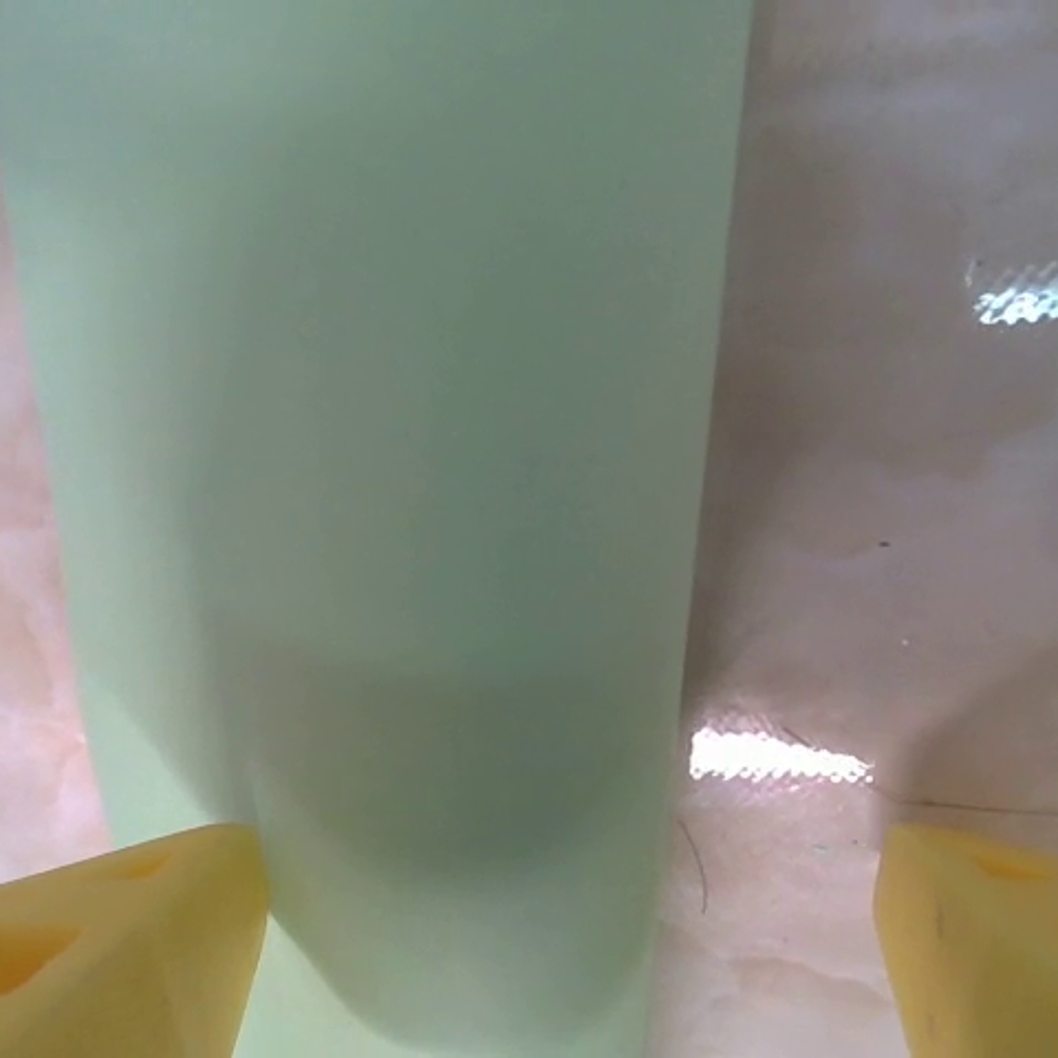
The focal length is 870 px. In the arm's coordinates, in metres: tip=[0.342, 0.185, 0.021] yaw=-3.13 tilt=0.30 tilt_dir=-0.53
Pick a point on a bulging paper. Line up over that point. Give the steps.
Bulging paper: at (371, 441)
Where the gripper would land: (573, 865)
Offset right in the picture: about -0.018 m
Offset up in the picture: about 0.046 m
Picture right, in the arm's axes = (cos(yaw), sin(yaw)) = (cos(-3.13), sin(-3.13)) = (-1.000, -0.012)
Picture up, in the arm's axes = (-sin(yaw), cos(yaw)) = (0.012, -1.000)
Move = offset right * picture right + offset up * picture up = -0.018 * (-1.000, -0.012) + 0.046 * (0.012, -1.000) = (0.019, -0.046) m
New position = tip + move = (0.342, 0.185) + (0.019, -0.046) = (0.361, 0.139) m
Length of the move = sqrt(0.019^2 + (-0.046)^2) = 0.050 m
Already lined up (within 0.02 m)? 0.050 >= 0.02, so no
